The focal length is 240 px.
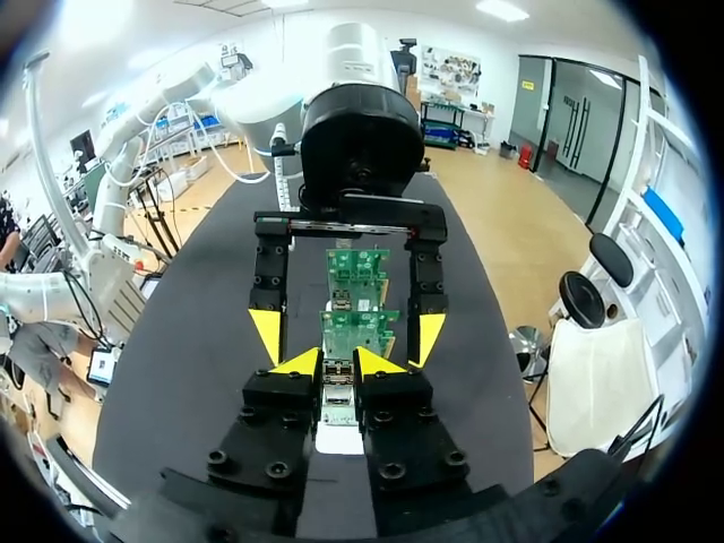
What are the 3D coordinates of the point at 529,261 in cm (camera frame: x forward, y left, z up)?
(149.0, -144.7, 1.7)

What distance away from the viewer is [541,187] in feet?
8.32

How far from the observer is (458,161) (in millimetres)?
2898

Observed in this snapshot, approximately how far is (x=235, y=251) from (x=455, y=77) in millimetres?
4161

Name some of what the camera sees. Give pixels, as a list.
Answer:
- module (336,403)

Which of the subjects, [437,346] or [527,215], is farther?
[527,215]

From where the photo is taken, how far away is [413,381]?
0.262 feet

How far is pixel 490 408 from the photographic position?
0.764 feet

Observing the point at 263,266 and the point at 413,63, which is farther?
the point at 413,63

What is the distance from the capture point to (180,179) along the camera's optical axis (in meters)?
2.42

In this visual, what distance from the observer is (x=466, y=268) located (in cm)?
42.1

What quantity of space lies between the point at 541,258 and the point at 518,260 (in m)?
0.30

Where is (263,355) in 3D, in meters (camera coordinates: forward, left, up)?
(0.305, 0.119, -0.130)

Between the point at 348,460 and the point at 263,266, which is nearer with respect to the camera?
the point at 263,266

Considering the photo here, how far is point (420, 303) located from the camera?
147mm

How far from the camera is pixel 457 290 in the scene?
1.268 feet

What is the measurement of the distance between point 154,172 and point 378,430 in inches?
65.91

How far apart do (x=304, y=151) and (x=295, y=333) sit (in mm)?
278
